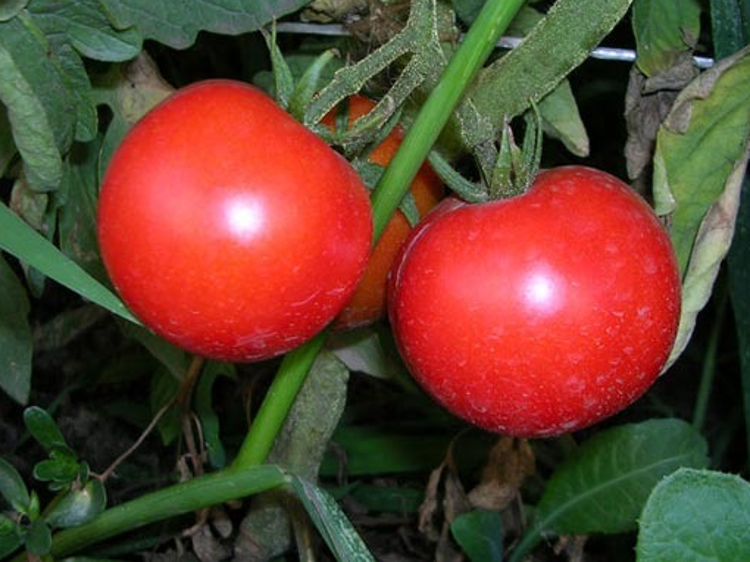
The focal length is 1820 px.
| grip width for the ripe red tomato at <537, 305> | 0.067 m. |
| the green foliage at <612, 478> grasp width | 0.030 m. |
| estimated 3D distance, the green foliage at <612, 478> to the unripe orange tomato at <393, 231> | 0.162 m. |
| the green foliage at <612, 478> depth estimate | 0.586 m. |
